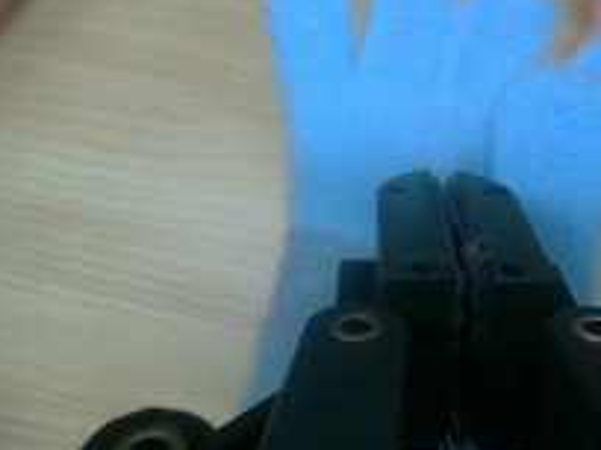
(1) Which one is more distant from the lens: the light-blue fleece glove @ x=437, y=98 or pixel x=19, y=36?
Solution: pixel x=19, y=36
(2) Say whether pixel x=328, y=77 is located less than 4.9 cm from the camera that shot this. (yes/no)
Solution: no
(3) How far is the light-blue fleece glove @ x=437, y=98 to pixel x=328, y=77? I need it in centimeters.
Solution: approximately 1.9 cm
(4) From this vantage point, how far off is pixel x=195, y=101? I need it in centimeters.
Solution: approximately 25.4 cm
